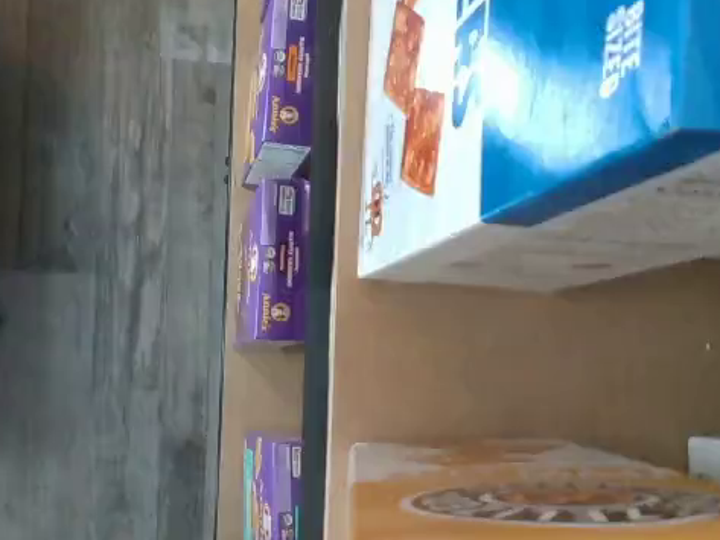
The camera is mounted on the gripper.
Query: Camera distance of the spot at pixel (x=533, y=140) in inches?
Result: Close to 6.8 in.
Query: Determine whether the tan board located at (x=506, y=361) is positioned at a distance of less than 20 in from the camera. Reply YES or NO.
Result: YES
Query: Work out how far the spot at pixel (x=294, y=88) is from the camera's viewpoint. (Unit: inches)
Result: Maybe 31.5 in.
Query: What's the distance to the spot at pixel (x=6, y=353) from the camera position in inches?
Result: It's about 38.8 in away.
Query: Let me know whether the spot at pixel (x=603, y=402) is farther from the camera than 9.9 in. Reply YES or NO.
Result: YES
